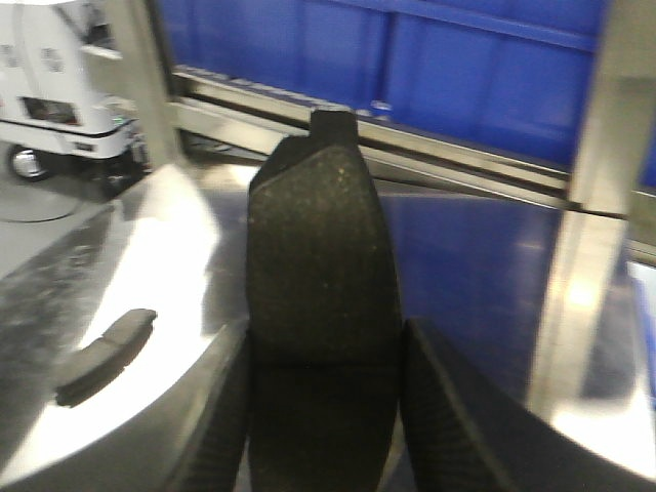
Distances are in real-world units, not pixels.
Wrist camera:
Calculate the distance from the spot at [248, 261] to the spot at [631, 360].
0.416 metres.

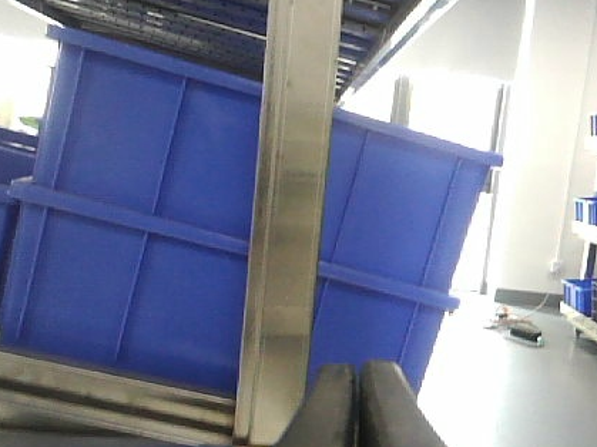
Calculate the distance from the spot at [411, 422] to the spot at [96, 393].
0.675 metres.

